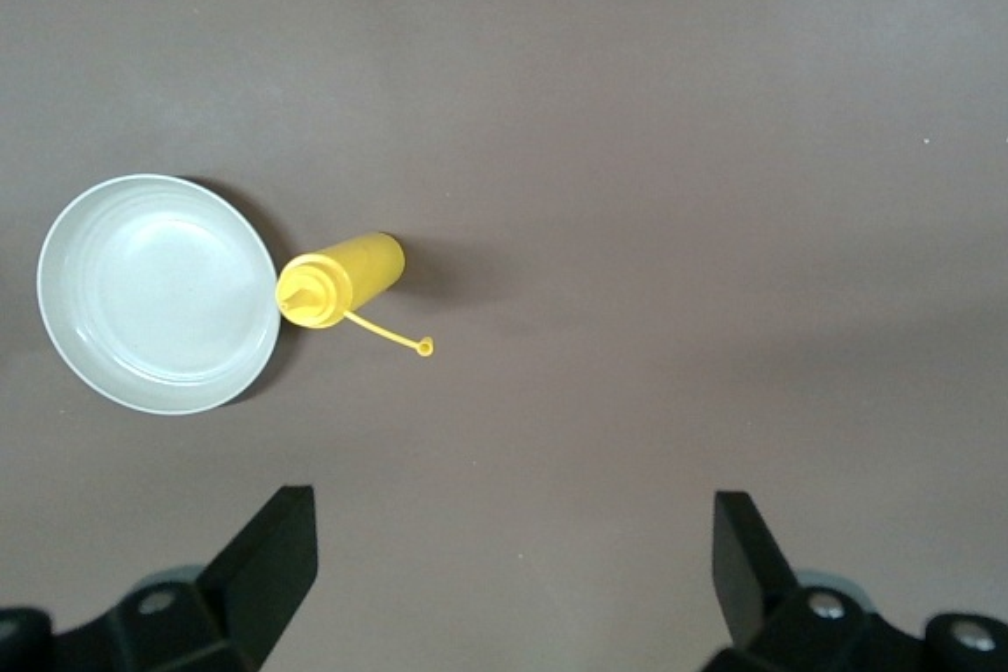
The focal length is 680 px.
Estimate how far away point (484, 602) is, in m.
0.611
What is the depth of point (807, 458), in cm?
58.1
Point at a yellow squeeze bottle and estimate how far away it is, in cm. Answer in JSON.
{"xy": [325, 283], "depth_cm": 41.7}
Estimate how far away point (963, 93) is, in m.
0.528
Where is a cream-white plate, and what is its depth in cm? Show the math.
Position in the image: (158, 278)
Opposite edges: (157, 176), (157, 413)
Size in pixels = 413 - 176 = 237 px
Real size ≈ 19.8 cm
Distance = focal length × real size / size in pixels = 680 × 19.8 / 237 = 56.8 cm
